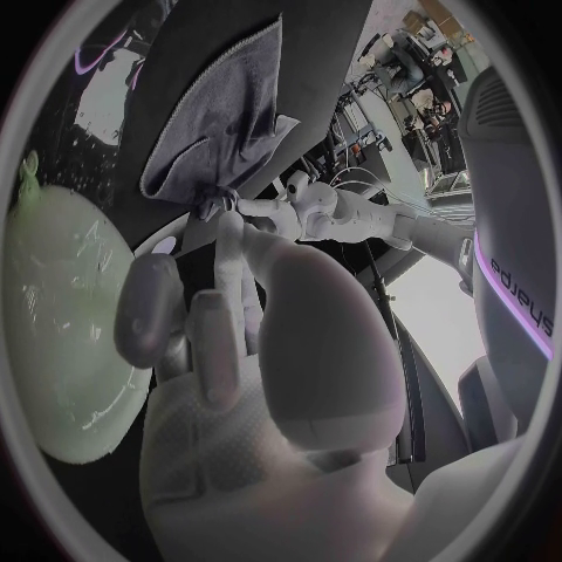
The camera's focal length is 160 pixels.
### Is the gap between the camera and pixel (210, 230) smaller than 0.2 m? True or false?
false

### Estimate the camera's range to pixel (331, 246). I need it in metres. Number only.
2.642

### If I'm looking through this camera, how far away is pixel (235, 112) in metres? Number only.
0.157

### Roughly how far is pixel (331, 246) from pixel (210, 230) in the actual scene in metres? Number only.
2.475

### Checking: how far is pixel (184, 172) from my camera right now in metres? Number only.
0.183

